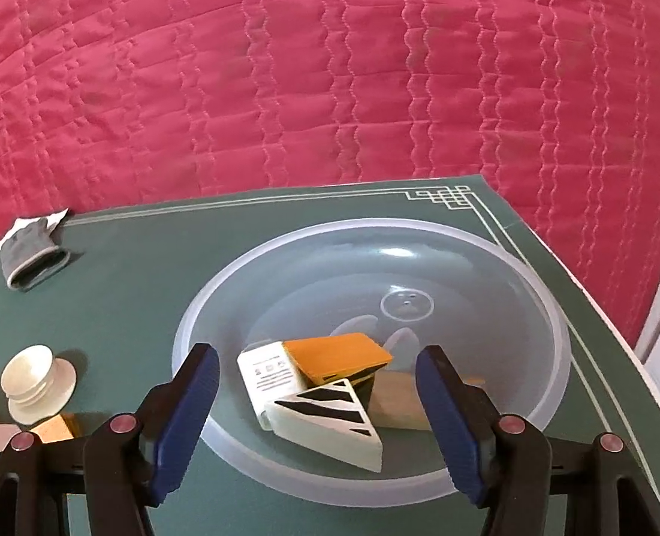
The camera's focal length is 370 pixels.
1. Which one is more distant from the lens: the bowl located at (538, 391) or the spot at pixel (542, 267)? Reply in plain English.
The more distant is the spot at pixel (542, 267).
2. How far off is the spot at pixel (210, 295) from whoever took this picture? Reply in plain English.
It's roughly 23.0 centimetres from the lens.
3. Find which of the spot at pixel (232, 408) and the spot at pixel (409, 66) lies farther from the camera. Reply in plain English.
The spot at pixel (409, 66) is the more distant one.
